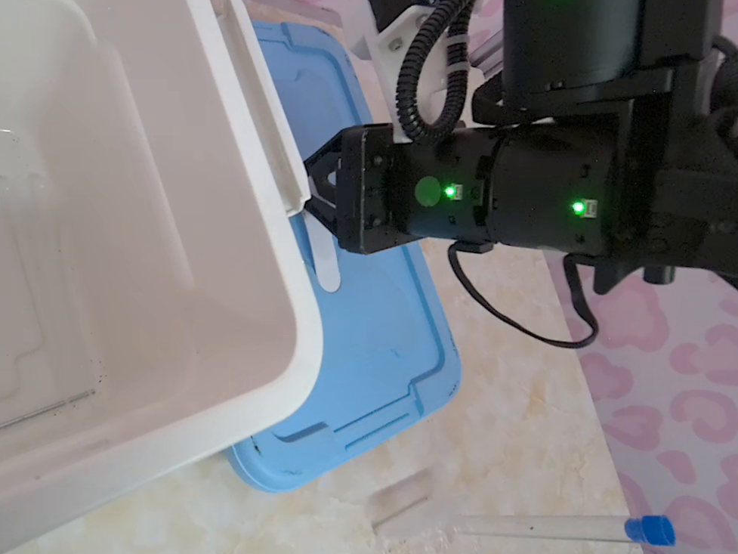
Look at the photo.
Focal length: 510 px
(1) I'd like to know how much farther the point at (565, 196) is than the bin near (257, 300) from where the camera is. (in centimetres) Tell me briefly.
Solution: 6.5 cm farther.
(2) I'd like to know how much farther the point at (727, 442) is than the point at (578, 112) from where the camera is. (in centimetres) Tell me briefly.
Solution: 45.7 cm farther.
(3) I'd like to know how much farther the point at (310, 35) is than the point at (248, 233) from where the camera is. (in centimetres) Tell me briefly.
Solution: 26.0 cm farther.
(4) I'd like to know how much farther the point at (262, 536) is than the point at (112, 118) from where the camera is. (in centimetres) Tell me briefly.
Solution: 10.0 cm farther.
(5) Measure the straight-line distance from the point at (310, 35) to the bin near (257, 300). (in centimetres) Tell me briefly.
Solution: About 32.8 cm apart.
